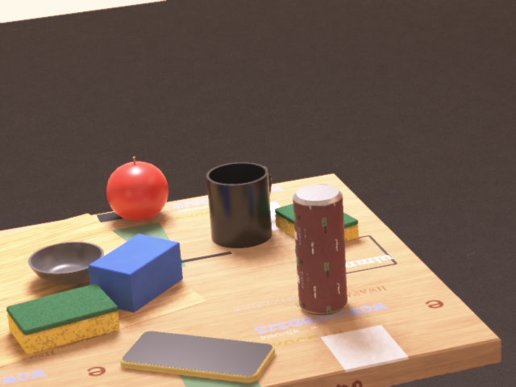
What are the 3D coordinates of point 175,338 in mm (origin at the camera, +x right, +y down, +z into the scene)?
(-87, 152, 1499)

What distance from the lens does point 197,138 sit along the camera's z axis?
456.8cm

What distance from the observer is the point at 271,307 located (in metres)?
1.569

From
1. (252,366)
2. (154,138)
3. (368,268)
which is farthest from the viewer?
(154,138)

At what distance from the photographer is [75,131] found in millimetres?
4709

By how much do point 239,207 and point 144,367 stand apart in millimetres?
310

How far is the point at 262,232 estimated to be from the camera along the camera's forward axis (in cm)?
172.3

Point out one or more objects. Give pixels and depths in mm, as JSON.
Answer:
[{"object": "mug", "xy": [239, 205], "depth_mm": 1698}, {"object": "can", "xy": [320, 249], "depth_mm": 1510}]

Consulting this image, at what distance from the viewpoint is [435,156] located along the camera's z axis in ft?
14.071

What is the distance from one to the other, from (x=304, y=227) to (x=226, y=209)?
216 mm

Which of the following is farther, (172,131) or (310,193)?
(172,131)

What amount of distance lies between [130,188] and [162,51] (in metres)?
3.775

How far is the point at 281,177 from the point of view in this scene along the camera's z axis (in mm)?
4205

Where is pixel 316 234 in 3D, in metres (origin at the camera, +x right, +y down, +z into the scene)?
(0.061, 0.043, 1.503)

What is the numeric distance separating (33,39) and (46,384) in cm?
447.5

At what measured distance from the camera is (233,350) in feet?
4.811

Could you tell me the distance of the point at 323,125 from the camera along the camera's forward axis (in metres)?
4.605

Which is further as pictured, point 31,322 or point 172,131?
point 172,131
